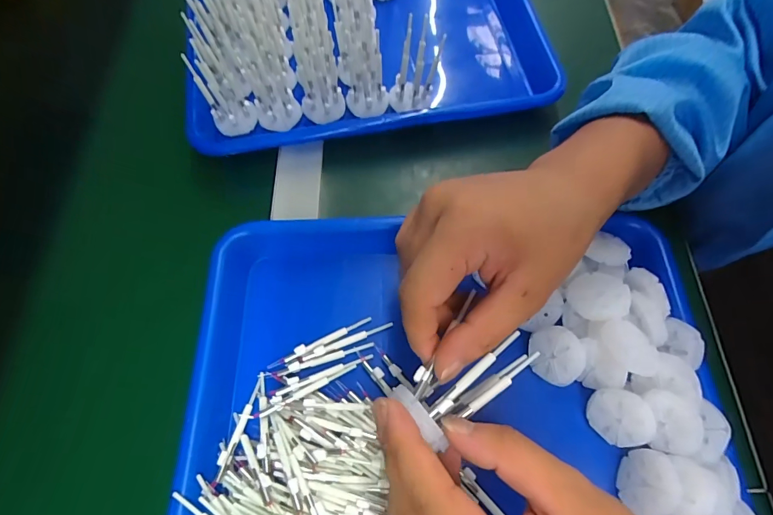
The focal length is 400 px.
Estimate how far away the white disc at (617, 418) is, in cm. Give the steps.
Opposite edges: (586, 418), (655, 418)
True size ≈ 4.3 cm
Apparent size = 655 - 586 = 69 px
Distance = focal length × true size / apparent size = 400 × 4.3 / 69 = 24.9 cm
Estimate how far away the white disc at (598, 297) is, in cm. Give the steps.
Opposite edges: (565, 296), (630, 296)
True size ≈ 4.3 cm
Apparent size = 630 - 565 = 65 px
Distance = focal length × true size / apparent size = 400 × 4.3 / 65 = 26.5 cm
